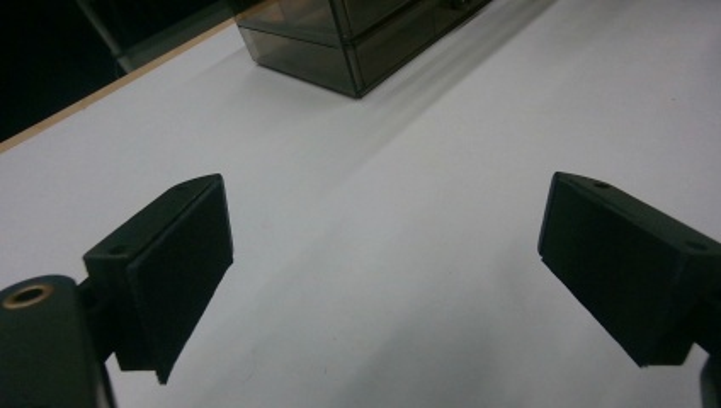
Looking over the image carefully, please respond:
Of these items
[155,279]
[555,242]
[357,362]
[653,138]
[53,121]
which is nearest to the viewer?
[155,279]

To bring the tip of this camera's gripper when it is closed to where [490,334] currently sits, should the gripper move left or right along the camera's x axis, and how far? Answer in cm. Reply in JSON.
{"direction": "right", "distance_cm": 3.3}

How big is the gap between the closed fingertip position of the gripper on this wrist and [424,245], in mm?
41

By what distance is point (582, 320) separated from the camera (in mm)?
116

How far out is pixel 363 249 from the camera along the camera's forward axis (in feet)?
0.514

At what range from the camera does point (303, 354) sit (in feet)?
0.429

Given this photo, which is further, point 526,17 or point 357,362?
point 526,17

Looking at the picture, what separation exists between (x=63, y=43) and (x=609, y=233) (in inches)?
70.32

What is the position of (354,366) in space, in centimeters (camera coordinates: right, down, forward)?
(-0.2, 5.4, 12.4)

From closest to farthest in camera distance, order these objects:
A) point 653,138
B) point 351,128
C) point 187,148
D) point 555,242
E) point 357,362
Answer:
point 555,242
point 357,362
point 653,138
point 351,128
point 187,148

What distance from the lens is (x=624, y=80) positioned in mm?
189

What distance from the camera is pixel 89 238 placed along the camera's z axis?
210 millimetres

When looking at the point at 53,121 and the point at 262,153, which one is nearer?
the point at 262,153

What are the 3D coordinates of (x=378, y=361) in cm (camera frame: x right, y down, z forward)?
(0.6, 5.2, 12.3)

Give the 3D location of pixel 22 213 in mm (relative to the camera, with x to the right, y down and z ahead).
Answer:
(-229, 6, 248)

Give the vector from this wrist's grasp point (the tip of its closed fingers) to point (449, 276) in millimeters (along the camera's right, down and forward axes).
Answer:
(24, 19, 24)

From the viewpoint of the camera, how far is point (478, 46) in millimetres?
250

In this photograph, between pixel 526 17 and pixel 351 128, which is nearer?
pixel 351 128

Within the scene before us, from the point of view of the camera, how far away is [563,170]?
0.159m

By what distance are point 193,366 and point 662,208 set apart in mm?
184

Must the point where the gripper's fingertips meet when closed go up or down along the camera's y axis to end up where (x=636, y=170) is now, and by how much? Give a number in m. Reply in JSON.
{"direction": "up", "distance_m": 0.021}

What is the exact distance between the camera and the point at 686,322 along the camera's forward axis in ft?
0.214

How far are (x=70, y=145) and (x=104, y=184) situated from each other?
101mm

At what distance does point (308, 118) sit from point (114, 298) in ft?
0.627

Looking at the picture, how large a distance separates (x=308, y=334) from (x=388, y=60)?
181 mm

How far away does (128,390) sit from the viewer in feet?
0.448
